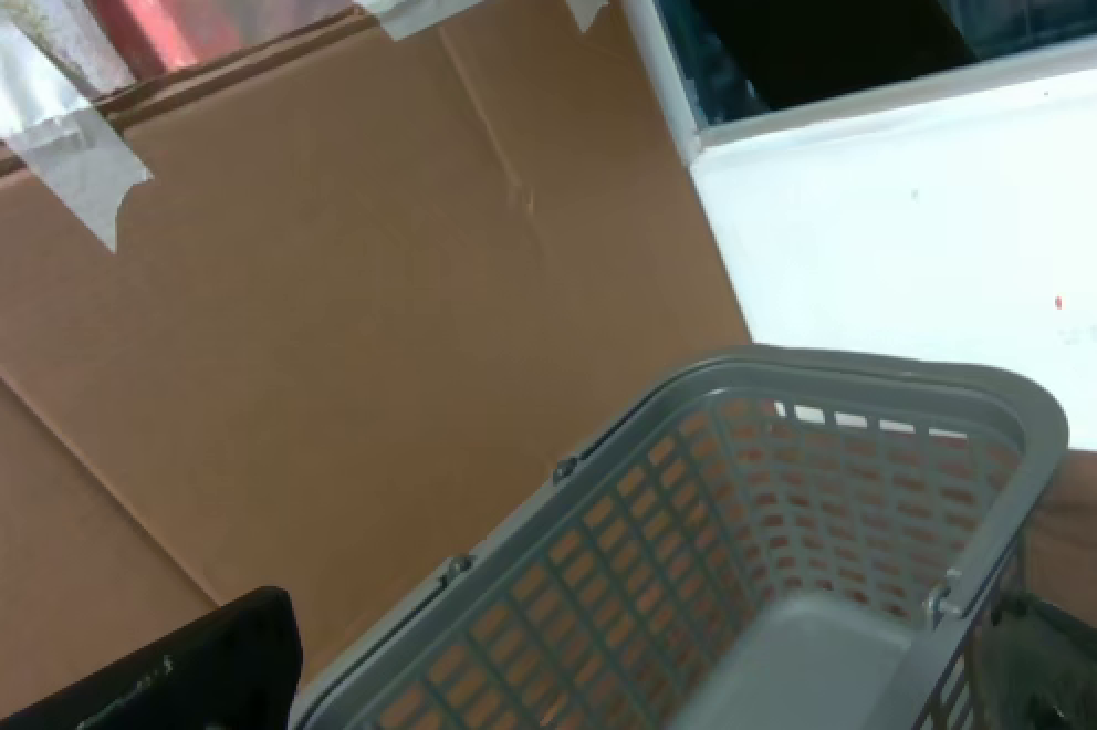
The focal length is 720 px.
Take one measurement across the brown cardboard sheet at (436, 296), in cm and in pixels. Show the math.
Real size: about 59.4 cm
Opposite edges: (76, 457), (688, 185)
Apparent size = sqrt((688 - 76)^2 + (457 - 185)^2) = 670 px
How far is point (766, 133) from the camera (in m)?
0.732
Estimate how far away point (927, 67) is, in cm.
63.1
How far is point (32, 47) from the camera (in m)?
0.405
